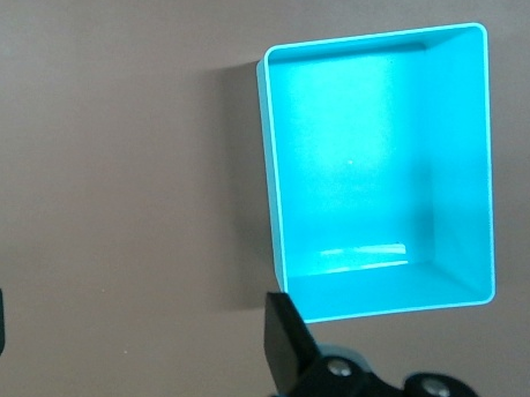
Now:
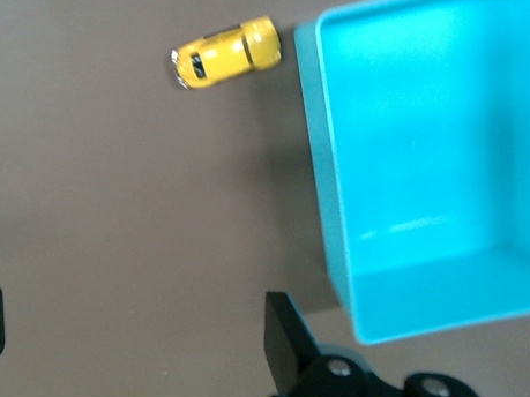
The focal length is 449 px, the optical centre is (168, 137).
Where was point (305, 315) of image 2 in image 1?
[254, 310]
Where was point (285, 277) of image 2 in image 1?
[239, 272]
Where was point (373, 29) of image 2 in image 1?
[318, 70]
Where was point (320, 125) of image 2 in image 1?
[268, 137]
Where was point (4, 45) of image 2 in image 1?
[30, 55]
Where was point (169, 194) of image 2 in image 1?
[147, 189]
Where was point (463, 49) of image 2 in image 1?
[389, 92]
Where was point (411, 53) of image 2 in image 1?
[348, 92]
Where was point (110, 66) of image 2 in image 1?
[110, 79]
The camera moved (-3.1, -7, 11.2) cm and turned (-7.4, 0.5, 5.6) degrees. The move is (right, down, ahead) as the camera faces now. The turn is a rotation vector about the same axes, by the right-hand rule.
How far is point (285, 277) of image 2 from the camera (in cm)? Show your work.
Match in image 1: (239, 272)
Lens distortion: small
With the camera's turn undone = (239, 272) rotated by (7.4, -0.5, -5.6) degrees = (243, 204)
Disparity in y = 204 − 277 = -73 px
Pixels from centre = 204 − 137 = 67 px
Depth = (focal length × move down − pixels from centre × move ahead) / disparity = (449 × (-7) − 67 × 11.2) / (-73) = (-3143 − 750.4) / (-73) = -3893.4 / (-73) = 53.3 cm
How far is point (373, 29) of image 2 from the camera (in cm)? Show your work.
Match in image 1: (318, 70)
Lens distortion: small
With the camera's turn undone = (318, 70) rotated by (7.4, -0.5, -5.6) degrees = (308, -5)
Disparity in x = 308 − 373 = -65 px
Pixels from centre = 308 − 168 = 140 px
Depth = (focal length × move right − pixels from centre × move ahead) / disparity = (449 × (-3.1) − 140 × 11.2) / (-65) = (-1391.9 − 1568) / (-65) = -2959.9 / (-65) = 45.5 cm
